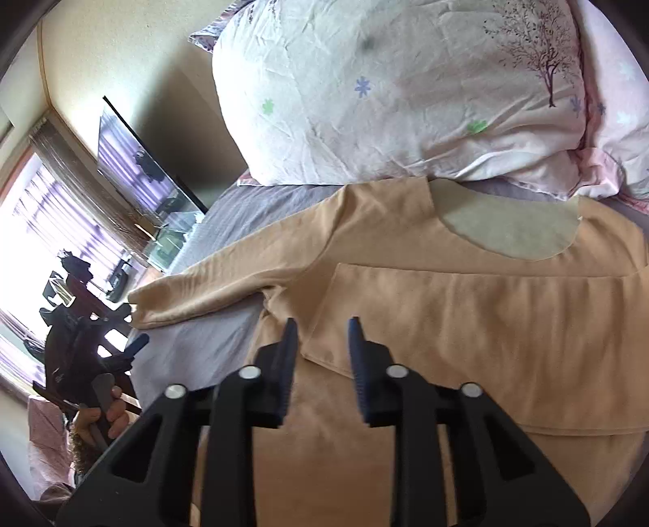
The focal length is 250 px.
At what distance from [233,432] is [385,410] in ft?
0.146

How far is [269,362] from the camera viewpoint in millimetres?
86

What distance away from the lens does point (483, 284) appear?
0.171m

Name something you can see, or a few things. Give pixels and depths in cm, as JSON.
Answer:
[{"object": "grey bed", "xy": [194, 348], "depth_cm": 27.6}, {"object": "tan long-sleeved shirt", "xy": [500, 358], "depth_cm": 13.4}]

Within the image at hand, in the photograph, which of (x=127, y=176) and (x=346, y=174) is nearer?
(x=346, y=174)

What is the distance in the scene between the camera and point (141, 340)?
30.4cm

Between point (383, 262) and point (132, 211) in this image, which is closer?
point (383, 262)

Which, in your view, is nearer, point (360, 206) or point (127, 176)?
point (360, 206)

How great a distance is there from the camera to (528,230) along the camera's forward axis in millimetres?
176

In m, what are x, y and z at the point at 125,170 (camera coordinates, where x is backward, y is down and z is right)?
(-1.943, -1.038, -2.164)

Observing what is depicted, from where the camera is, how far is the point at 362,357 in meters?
0.088

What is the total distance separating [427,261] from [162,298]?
0.418 meters

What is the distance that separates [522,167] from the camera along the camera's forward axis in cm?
17.5

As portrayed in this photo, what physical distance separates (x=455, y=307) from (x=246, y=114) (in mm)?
361

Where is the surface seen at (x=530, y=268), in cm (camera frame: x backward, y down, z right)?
(-15.7, 0.3, 17.5)

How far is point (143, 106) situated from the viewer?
0.543 meters

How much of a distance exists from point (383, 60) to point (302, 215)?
0.719ft

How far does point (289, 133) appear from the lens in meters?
0.283
